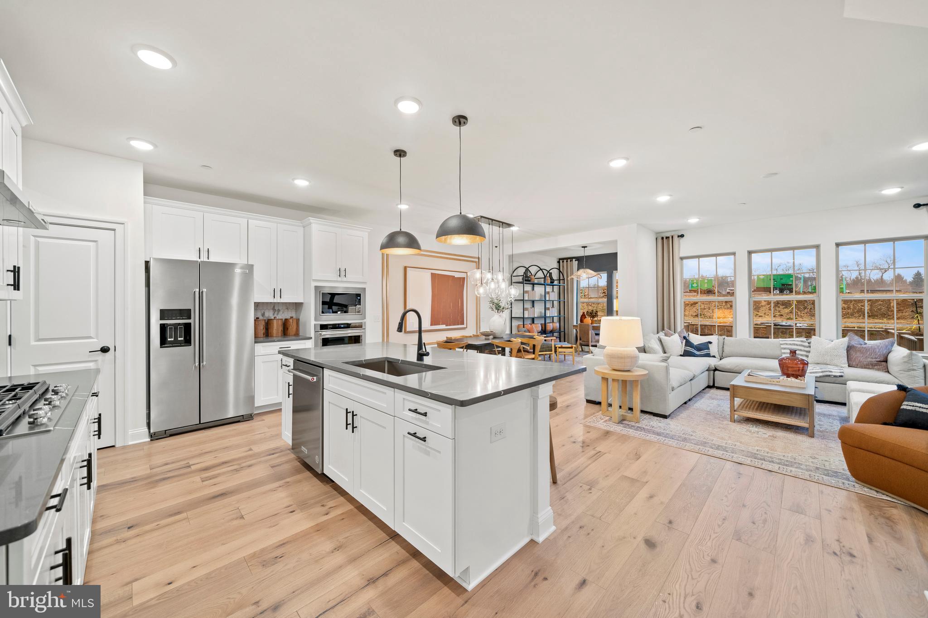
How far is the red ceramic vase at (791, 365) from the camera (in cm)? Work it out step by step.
Opposite edges: (778, 363), (808, 363)
Actual size: about 31.7 cm
Size in pixels = 808 - 778 = 30 px
Focal length: about 370 px
Distance = focal length * actual size / size in pixels = 370 * 31.7 / 30 = 391.0 cm
